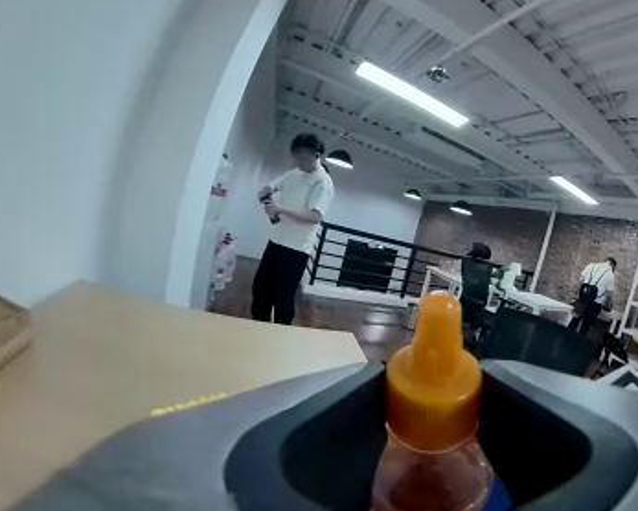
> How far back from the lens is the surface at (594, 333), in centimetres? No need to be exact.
~266 cm
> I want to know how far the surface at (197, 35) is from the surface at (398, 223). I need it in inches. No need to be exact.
~179 in
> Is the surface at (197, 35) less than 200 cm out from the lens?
yes
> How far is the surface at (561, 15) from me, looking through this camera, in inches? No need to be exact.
~37 in
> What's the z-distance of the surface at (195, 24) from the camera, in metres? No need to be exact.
~1.01 m
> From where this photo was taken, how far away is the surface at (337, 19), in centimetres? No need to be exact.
~218 cm
